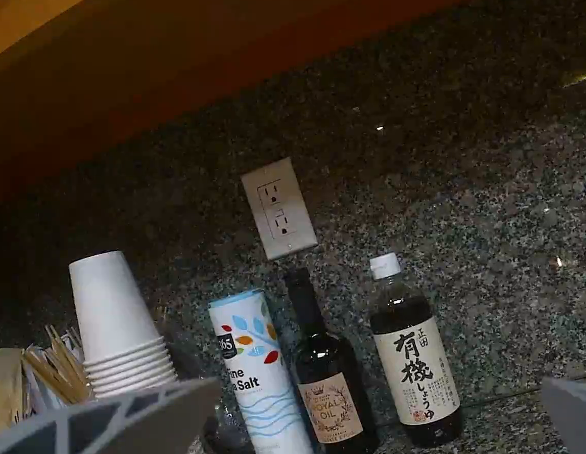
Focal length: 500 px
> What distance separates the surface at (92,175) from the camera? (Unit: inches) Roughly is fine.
About 28in from the camera.
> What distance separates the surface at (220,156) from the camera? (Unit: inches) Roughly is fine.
About 25in from the camera.
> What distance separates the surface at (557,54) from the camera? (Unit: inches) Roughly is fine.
About 20in from the camera.
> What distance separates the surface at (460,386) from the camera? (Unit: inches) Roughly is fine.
About 22in from the camera.
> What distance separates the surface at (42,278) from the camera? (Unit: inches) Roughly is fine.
About 30in from the camera.
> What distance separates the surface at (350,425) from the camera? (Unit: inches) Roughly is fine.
About 20in from the camera.
